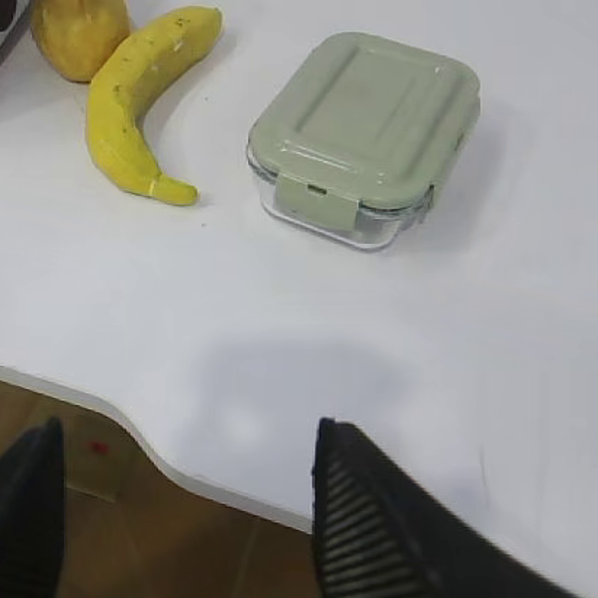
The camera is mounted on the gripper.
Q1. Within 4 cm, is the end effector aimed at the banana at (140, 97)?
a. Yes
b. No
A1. a.

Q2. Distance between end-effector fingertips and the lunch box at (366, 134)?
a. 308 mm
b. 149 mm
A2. a.

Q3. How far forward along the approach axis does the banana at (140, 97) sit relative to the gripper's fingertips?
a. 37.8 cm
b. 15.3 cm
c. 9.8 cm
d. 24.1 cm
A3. a.

